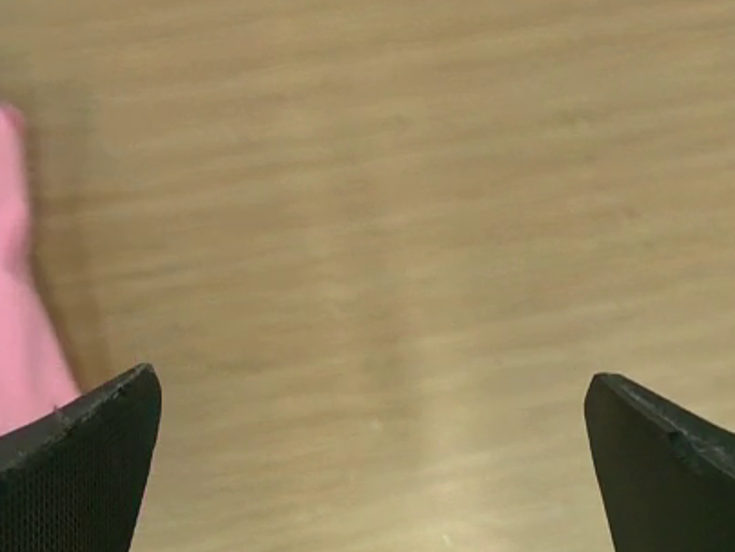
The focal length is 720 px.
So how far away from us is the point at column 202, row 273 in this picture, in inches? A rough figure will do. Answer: Its depth is about 16 in.
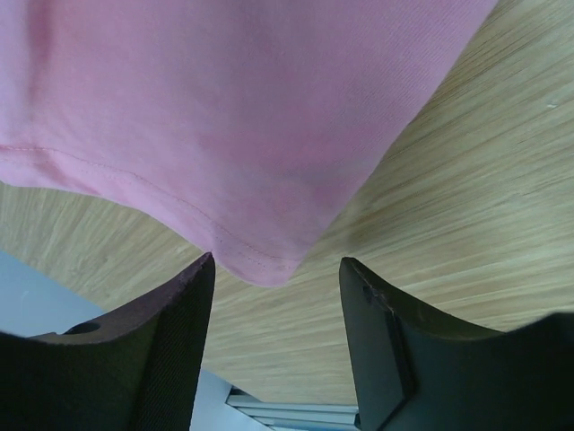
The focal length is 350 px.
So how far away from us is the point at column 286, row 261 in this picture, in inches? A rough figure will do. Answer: Its depth is about 7 in.
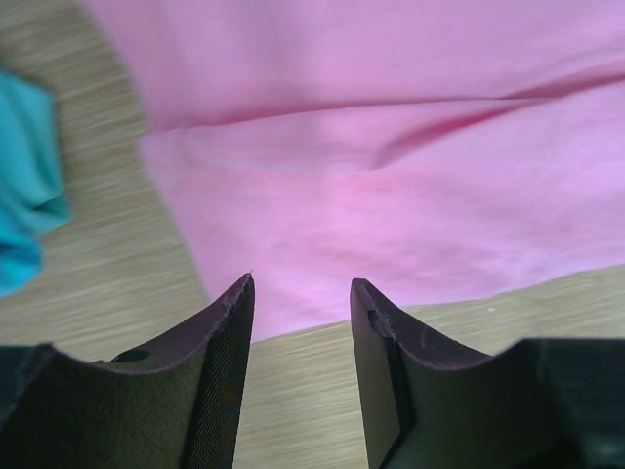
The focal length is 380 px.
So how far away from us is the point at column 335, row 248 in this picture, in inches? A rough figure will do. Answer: Its depth is about 9 in.
